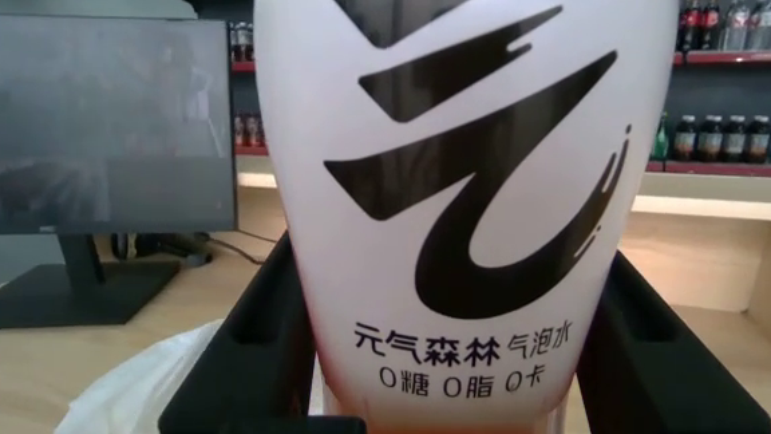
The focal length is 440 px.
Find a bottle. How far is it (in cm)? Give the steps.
Pixel: (736, 129)
Edges: (731, 161), (738, 116)
Apparent size = √((738 − 731)² + (161 − 116)²) = 46 px
Physical size ≈ 16.7 cm
Distance = focal length × physical size ÷ apparent size = 440 × 16.7 ÷ 46 = 159.7 cm
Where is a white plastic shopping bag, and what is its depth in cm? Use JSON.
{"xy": [111, 415], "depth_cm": 28.2}
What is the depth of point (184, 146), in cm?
51.9
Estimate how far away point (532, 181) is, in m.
0.06
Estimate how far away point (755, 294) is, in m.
0.52
